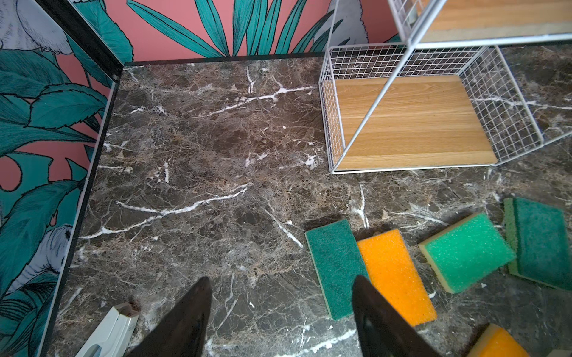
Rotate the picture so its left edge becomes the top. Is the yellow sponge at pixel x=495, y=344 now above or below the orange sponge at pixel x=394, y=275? below
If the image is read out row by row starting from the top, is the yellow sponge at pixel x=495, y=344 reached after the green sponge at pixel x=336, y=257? yes
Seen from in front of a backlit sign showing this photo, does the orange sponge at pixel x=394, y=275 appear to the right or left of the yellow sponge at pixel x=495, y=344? left
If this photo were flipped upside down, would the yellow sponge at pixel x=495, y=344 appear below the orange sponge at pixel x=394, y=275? no
